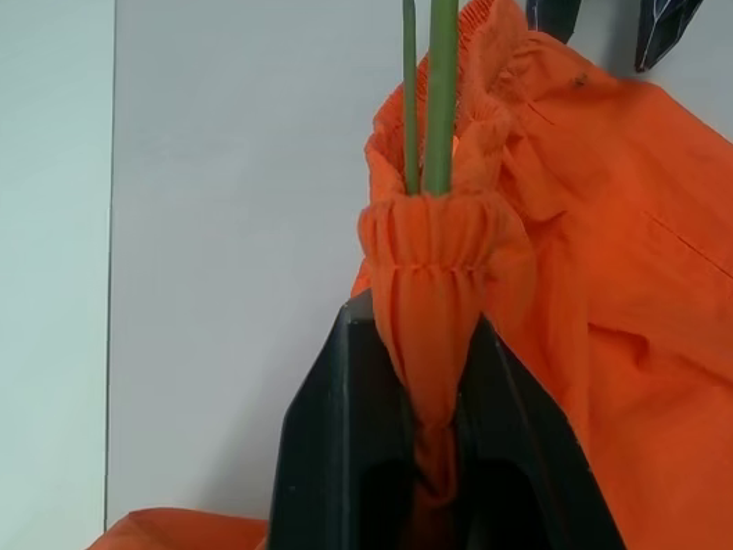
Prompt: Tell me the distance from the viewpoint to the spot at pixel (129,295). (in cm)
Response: That's 31.6 cm.

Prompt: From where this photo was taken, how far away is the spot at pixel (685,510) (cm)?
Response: Roughly 16.9 cm.

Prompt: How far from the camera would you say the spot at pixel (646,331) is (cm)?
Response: Looks like 19.0 cm.

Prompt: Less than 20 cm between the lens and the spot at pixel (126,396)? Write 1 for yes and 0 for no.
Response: 0

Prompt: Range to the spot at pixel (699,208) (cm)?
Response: The depth is 20.3 cm.

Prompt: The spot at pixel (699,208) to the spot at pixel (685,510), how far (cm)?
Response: About 10.7 cm, straight-line.

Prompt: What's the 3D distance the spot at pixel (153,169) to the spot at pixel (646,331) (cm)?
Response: ~29.9 cm

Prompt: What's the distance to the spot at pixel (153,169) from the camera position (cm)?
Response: Roughly 35.0 cm from the viewpoint.

